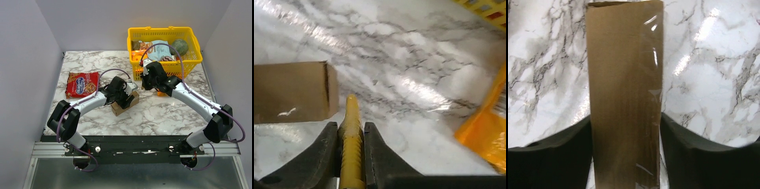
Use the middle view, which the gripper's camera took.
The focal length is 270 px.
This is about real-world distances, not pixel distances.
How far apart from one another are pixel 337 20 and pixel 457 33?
0.145 meters

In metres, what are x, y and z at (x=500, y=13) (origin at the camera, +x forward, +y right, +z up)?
(0.267, 0.117, 0.078)

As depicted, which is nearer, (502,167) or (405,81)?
(502,167)

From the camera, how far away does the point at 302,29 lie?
31.6 cm

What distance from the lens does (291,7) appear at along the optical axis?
313mm

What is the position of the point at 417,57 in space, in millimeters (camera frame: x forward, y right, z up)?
(328, 45, 44)

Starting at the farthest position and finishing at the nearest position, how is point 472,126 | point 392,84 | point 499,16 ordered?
point 392,84
point 472,126
point 499,16

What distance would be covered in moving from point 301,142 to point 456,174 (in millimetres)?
196

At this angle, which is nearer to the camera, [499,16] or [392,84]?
[499,16]

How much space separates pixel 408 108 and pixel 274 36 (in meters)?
0.183

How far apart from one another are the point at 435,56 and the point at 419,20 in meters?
0.047

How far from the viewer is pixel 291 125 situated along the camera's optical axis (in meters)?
0.321

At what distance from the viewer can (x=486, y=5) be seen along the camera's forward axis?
0.265m

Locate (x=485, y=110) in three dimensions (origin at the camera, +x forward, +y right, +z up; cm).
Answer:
(29.0, 11.0, -1.7)

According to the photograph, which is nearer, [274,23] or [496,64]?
[274,23]

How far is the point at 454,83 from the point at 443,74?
18 millimetres

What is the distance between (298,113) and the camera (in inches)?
8.77

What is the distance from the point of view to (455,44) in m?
0.330

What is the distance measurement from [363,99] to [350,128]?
0.190 metres

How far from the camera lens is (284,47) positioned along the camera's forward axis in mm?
315

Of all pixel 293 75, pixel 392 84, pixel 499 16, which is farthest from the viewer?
pixel 392 84

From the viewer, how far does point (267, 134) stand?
319 mm

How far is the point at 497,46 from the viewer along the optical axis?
0.334 metres
